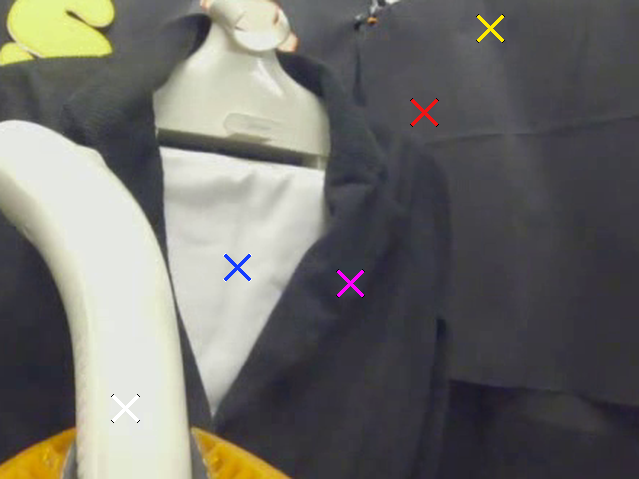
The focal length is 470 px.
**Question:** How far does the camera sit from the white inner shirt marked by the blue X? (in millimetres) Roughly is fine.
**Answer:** About 278 mm from the camera.

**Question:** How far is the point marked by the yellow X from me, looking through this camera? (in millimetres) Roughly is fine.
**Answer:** That's 638 mm.

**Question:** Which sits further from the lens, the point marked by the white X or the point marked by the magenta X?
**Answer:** Probably the point marked by the magenta X.

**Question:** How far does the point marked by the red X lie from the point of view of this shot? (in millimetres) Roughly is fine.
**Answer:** It's 754 mm away.

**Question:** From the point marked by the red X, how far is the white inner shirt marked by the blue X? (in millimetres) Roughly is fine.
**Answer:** My estimate is 591 mm.

